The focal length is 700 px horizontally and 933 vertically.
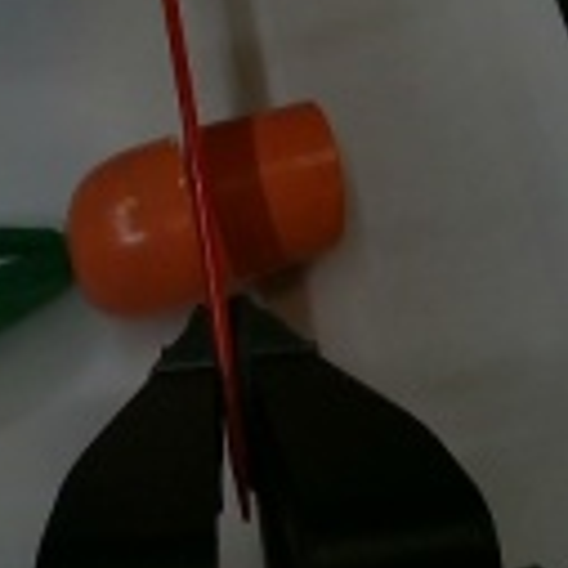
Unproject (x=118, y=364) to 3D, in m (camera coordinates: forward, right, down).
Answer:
(0.207, -0.049, 0.018)

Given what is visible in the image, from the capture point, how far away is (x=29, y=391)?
201 mm

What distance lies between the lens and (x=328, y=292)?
0.725 ft

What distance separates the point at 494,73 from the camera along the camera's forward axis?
0.819 feet

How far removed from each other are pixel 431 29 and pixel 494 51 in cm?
2.3

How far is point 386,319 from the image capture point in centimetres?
22.1

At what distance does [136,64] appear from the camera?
0.235m

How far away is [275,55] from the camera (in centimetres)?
24.2

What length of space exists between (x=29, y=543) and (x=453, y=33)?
0.188 meters

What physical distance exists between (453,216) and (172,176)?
0.320 ft

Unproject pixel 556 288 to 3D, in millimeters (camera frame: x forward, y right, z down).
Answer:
(230, 86, 1)

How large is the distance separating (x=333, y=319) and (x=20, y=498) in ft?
0.328

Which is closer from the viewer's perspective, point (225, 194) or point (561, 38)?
point (225, 194)

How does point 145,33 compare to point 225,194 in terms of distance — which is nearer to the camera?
point 225,194

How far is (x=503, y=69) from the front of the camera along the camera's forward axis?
250 millimetres

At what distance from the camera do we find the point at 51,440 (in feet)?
0.651

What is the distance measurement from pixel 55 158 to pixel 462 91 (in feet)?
0.456

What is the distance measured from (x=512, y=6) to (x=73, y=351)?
0.178 metres

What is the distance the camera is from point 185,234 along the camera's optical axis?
0.184 m

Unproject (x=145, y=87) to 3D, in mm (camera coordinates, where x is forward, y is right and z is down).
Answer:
(233, -47, -50)

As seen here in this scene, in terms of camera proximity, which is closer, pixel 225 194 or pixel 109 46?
pixel 225 194
